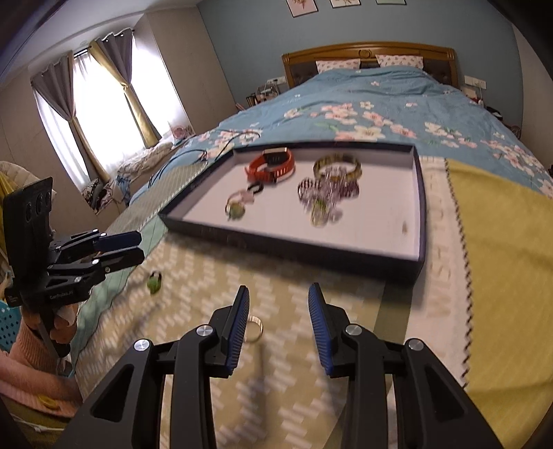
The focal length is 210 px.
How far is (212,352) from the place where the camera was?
69 millimetres

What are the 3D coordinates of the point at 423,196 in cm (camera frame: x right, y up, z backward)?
(12.5, 3.7, -14.9)

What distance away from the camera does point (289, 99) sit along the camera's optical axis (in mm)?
1136

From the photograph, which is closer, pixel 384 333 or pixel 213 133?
pixel 384 333

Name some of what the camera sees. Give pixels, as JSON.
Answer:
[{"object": "plain ring", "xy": [254, 328]}]

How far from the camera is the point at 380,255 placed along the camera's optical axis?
12.2 centimetres

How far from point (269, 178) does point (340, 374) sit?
0.248 meters

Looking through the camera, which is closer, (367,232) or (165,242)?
(367,232)

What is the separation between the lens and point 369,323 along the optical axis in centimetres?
12.4

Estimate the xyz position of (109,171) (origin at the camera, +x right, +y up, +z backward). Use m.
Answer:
(-1.881, 0.752, -1.728)

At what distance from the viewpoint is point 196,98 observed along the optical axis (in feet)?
6.653

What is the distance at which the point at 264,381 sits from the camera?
115mm

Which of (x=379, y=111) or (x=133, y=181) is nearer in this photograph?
(x=379, y=111)

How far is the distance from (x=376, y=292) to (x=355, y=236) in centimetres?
5.8

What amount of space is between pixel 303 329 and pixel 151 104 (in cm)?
285.9

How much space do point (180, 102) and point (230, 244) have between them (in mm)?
2543

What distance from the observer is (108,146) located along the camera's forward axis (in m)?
1.618

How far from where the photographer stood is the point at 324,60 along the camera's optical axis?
1.505 meters
